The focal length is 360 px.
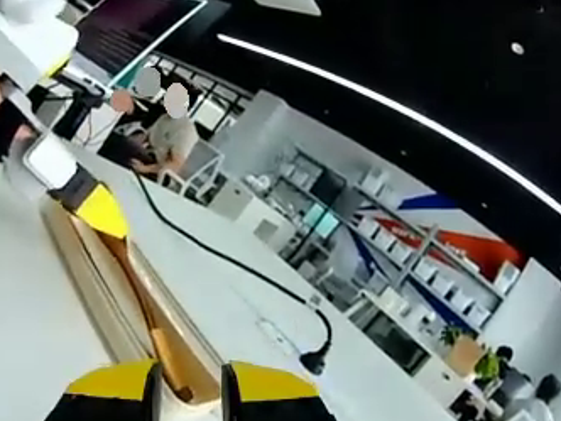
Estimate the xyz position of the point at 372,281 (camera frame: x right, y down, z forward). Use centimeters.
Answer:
(134.3, 99.2, 493.2)

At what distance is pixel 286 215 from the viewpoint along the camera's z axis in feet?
14.746

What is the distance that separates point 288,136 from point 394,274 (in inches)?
107.56

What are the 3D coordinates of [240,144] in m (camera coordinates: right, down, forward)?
(-0.617, -1.048, 5.604)

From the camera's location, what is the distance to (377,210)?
5336 millimetres

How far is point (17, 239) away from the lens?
216mm

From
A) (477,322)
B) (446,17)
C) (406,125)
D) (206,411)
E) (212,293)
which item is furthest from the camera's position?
(406,125)

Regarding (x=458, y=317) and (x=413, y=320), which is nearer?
(x=413, y=320)

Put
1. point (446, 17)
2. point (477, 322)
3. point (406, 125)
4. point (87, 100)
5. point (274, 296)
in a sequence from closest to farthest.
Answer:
point (87, 100)
point (274, 296)
point (446, 17)
point (477, 322)
point (406, 125)

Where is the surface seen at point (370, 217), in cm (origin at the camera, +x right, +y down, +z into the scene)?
(138.5, 10.4, 532.7)

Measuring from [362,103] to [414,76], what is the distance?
1.625 m

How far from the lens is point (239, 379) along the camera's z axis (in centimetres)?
9.8

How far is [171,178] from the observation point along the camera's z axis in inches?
94.91

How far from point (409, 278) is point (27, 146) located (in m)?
5.021

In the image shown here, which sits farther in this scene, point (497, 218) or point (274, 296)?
point (497, 218)

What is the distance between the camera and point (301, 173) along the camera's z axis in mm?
5567

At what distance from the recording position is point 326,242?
14.634 ft

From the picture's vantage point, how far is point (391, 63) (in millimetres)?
3598

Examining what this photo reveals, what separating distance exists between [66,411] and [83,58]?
2.293 ft

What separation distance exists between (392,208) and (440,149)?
1144mm

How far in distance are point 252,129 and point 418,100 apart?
273.6cm

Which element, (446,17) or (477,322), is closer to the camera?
(446,17)

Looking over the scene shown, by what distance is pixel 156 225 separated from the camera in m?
0.509
